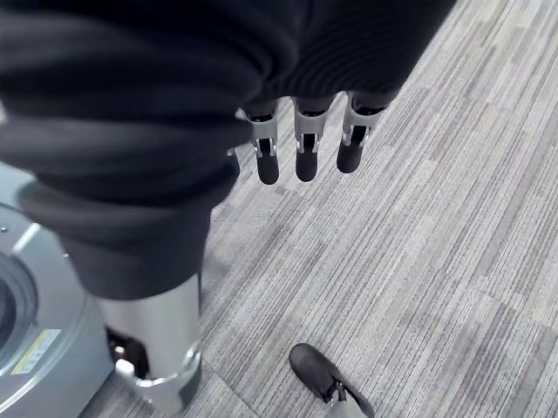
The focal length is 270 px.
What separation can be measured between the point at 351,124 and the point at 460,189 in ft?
2.296

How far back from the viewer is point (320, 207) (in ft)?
2.416

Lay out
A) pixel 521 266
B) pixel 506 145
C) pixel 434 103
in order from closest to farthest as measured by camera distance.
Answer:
pixel 521 266 < pixel 506 145 < pixel 434 103

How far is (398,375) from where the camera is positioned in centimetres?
54.8

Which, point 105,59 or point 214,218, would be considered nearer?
point 105,59

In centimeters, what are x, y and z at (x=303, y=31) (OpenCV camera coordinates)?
(0.9, -4.6, 6.6)

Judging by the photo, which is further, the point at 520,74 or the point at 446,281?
the point at 520,74

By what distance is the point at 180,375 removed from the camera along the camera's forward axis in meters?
0.077

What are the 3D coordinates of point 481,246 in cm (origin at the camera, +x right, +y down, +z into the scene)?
(48.2, 5.5, 61.7)

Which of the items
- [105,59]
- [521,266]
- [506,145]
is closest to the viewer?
[105,59]

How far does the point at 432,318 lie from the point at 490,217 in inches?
11.05

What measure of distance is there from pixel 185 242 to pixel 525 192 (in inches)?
34.07

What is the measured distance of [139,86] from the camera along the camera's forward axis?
0.161 feet

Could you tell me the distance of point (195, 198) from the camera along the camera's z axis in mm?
62

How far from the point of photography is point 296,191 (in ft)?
2.543

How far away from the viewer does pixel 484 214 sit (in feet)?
2.120

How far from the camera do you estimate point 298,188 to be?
0.778 metres

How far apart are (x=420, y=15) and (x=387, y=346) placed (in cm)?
62.9

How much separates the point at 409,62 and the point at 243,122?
0.188ft

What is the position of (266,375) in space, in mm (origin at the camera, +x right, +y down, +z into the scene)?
(1, 331, 594)

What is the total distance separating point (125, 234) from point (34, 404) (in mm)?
633

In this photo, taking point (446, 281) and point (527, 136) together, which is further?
point (527, 136)

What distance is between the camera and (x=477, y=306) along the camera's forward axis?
0.571 meters
